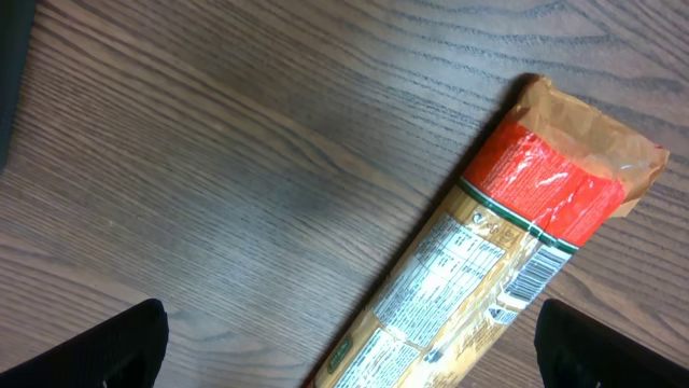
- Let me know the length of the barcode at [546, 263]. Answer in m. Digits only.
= 0.037
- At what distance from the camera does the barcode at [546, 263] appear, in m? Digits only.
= 0.201
